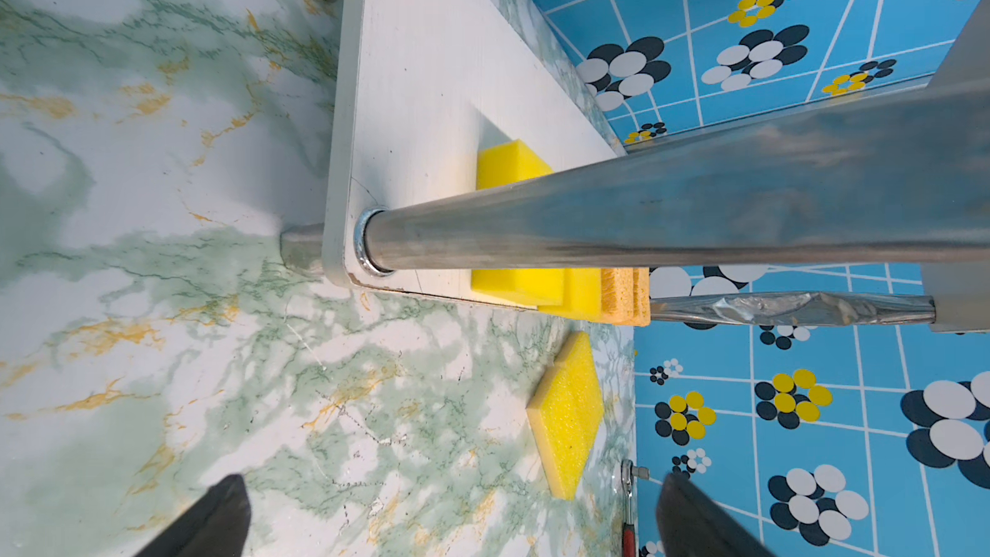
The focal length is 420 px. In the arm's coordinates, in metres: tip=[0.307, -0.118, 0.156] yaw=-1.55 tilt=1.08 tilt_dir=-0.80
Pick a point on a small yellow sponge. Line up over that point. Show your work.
Small yellow sponge: at (564, 410)
Going straight down, the gripper lands at: (170, 422)
Error right in the picture ≈ 0.383 m
Error up in the picture ≈ -0.041 m, after correcting for the viewing angle (in raw pixels, the point is above the landing spot)
Picture right, in the arm's axes = (cos(yaw), sin(yaw)) = (cos(-1.55), sin(-1.55)) = (0.021, -1.000)
Picture up, in the arm's axes = (-sin(yaw), cos(yaw)) = (1.000, 0.021)
Move = error right × picture right + error up × picture up = 0.383 × (0.021, -1.000) + (-0.041) × (1.000, 0.021) = (-0.033, -0.384) m
New position = tip + move = (0.307, -0.118) + (-0.033, -0.384) = (0.274, -0.502) m
Distance to move = √((-0.033)² + (-0.384)²) = 0.385 m
Already lined up (within 0.02 m)? 0.385 ≥ 0.02, so no
